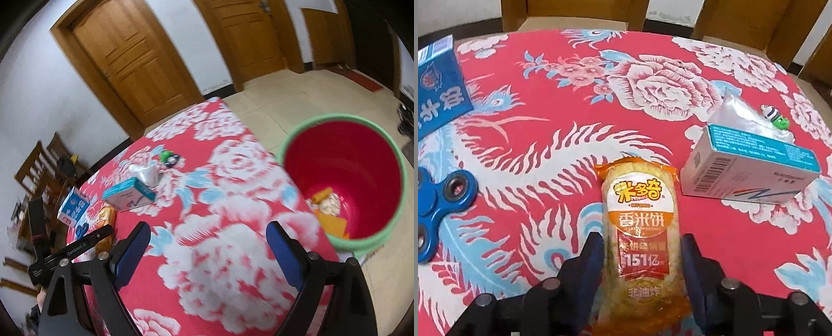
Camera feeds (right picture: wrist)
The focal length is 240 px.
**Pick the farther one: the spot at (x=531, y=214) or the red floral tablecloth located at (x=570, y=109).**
the red floral tablecloth located at (x=570, y=109)

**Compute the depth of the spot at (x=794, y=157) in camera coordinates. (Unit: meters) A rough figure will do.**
0.12 meters

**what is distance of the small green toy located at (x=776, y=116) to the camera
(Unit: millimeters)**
193 millimeters

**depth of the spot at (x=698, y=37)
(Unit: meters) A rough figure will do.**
1.49 meters

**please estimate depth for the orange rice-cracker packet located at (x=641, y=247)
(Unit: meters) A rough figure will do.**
0.11 meters

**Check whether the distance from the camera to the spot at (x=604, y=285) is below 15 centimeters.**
yes

